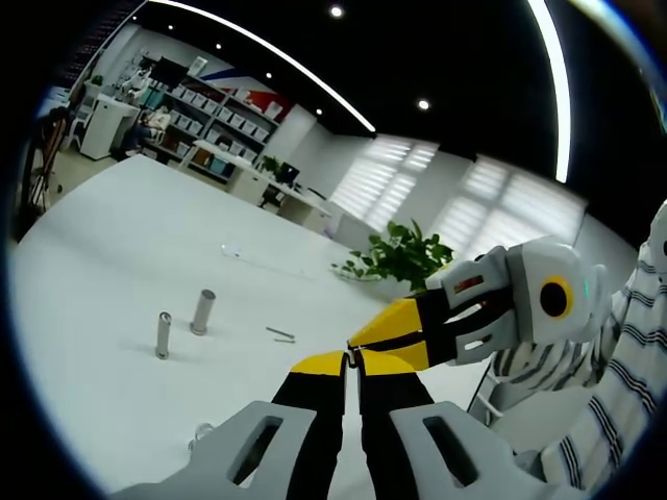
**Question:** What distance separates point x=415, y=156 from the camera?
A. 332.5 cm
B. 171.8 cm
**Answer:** A

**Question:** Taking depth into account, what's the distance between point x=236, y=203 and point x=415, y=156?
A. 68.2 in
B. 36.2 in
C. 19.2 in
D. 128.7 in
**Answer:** D

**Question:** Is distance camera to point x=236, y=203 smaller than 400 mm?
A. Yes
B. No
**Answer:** B

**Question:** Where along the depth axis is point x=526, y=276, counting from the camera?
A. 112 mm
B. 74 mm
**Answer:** A

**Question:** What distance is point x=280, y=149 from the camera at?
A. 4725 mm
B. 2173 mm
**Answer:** A

